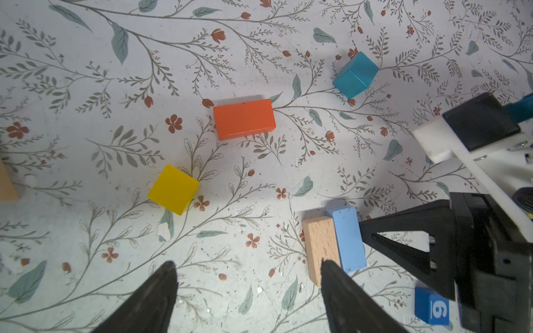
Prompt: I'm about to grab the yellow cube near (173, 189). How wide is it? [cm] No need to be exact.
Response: 3 cm

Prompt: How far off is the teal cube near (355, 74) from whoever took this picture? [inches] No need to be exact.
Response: 8 in

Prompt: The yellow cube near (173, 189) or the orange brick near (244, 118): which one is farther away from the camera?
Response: the orange brick

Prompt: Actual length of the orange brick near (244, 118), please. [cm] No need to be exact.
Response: 6 cm

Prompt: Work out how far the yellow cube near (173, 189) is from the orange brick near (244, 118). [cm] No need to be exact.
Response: 9 cm

